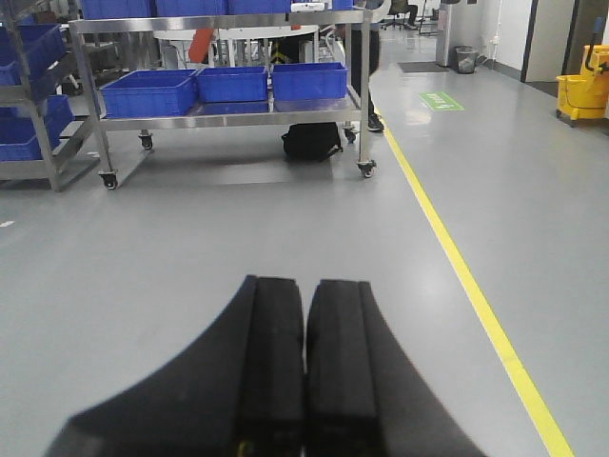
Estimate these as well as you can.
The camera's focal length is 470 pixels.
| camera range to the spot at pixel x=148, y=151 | 3117 millimetres |
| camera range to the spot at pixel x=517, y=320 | 1504 millimetres |
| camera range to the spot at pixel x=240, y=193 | 2458 millimetres |
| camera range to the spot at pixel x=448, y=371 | 1317 millimetres |
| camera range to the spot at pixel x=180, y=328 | 1511 millimetres |
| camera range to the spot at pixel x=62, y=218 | 2263 millimetres |
